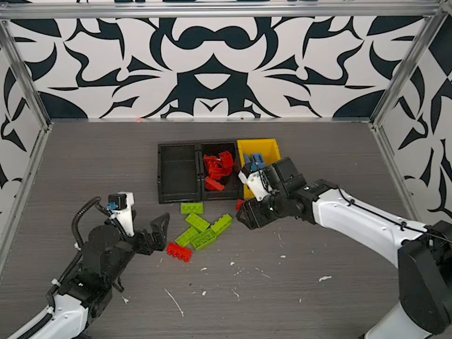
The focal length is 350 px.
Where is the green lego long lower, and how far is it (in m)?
(187, 236), 0.953 m
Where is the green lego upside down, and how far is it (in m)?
(201, 241), 0.929 m
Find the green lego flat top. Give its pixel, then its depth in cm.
(186, 209), 101.4 cm
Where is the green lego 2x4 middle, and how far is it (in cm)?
(202, 224), 96.6 cm
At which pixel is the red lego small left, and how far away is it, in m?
(184, 254), 0.914 m
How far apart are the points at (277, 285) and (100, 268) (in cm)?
46.4
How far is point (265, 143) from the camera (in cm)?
109.3
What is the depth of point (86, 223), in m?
0.585
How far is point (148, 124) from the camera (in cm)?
126.9
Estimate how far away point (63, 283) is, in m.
0.651
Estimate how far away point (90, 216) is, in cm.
59.0
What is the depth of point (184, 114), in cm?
128.5
